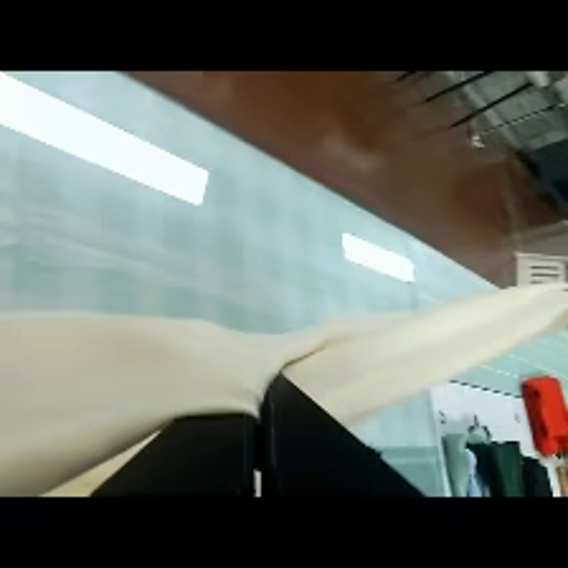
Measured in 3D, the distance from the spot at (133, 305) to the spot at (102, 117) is 18.2 centimetres.
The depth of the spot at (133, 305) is 54.5 centimetres.
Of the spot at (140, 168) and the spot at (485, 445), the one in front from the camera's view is the spot at (140, 168).
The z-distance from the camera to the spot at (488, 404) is 117.0 centimetres.
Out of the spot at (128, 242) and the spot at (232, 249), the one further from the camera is the spot at (232, 249).
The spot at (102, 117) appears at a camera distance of 57.4 centimetres.
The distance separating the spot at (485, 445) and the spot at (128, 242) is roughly 73.5 centimetres.
